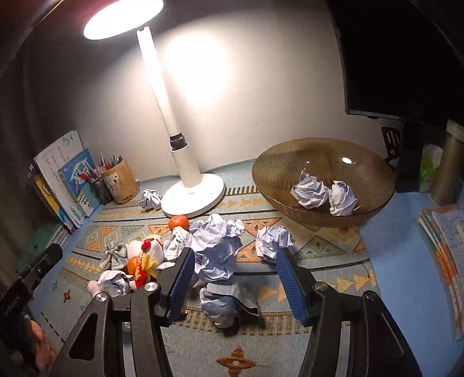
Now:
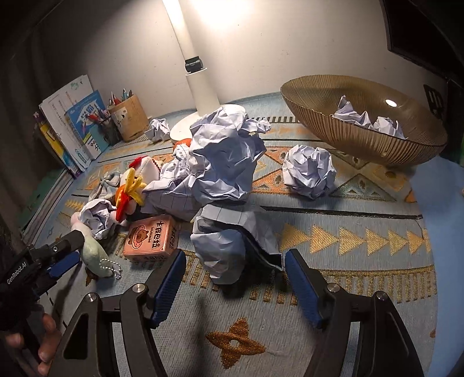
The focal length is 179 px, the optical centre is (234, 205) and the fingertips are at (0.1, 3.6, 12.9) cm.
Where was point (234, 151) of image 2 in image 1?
[223, 250]
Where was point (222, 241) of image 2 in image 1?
[221, 303]
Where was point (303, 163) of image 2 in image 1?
[269, 242]
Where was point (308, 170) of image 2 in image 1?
[272, 246]
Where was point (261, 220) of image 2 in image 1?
[243, 287]
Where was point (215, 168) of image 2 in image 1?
[211, 260]
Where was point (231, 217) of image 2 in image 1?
[225, 290]
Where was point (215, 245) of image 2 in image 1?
[217, 306]
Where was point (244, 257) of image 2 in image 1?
[234, 310]
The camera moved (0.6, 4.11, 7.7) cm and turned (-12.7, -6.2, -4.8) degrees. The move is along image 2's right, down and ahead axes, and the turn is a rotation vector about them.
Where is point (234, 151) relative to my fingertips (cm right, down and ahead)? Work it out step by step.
Same point in image 1: (223, 250)
Lens distortion: small
Without the rotation = (223, 250) rotated by (12.7, 6.2, 4.8) degrees = (241, 209)
Disparity in y = 209 - 151 = 58 px
Pixels from centre = 209 - 205 = 4 px
Depth = (focal length · move down - pixels from centre · move ahead) / disparity = (179 · 4.11 - 4 · 7.7) / 58 = (735.69 - 30.8) / 58 = 704.89 / 58 = 12.2 cm
Right of the camera = (x - centre x) · depth / focal length = (234 - 234) · 12.2 / 179 = 0.0 cm
Down from the camera = (y - centre y) · depth / focal length = (151 - 205) · 12.2 / 179 = -3.7 cm
From the fingertips = (right, down, depth) - fingertips = (0.0, -3.7, 12.2) - (0.1, 3.6, 12.9) = (-0.1, -7.3, -0.7) cm
Is that point where the fingertips would close? no
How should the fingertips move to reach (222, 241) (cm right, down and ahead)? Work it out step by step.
Same point in image 1: (221, 303)
Lens distortion: too large to triangulate
Estimated depth ≈ 10.9 cm
Right of the camera = (x - centre x) · depth / focal length = (222 - 234) · 10.9 / 179 = -0.7 cm
Down from the camera = (y - centre y) · depth / focal length = (241 - 205) · 10.9 / 179 = 2.2 cm
From the fingertips = (right, down, depth) - fingertips = (-0.7, 2.2, 10.9) - (0.1, 3.6, 12.9) = (-0.8, -1.4, -2.0) cm
Is that point where the fingertips would close? no
